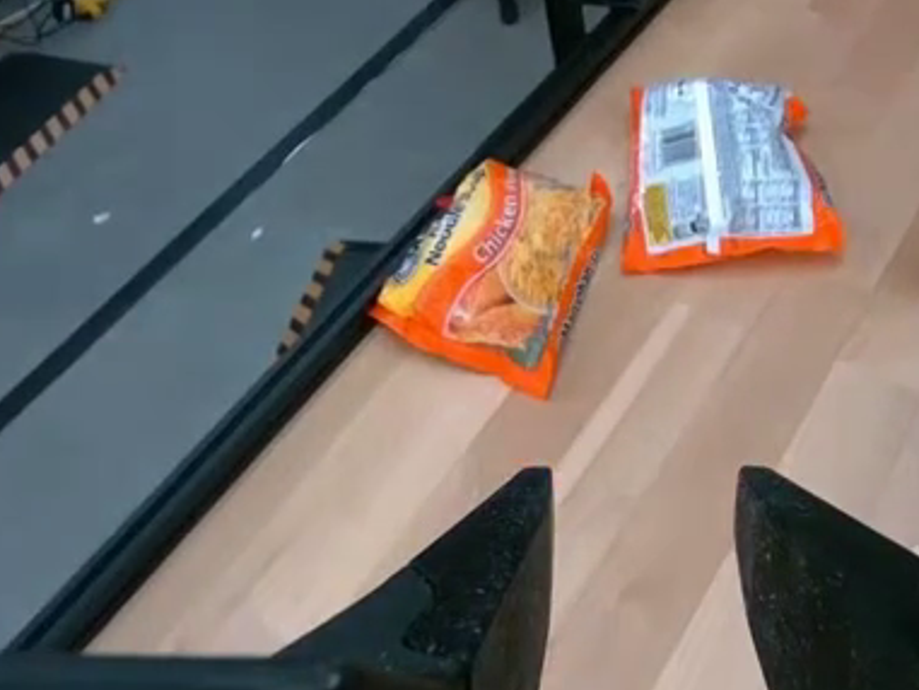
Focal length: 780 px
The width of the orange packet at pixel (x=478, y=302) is 9.4 cm.
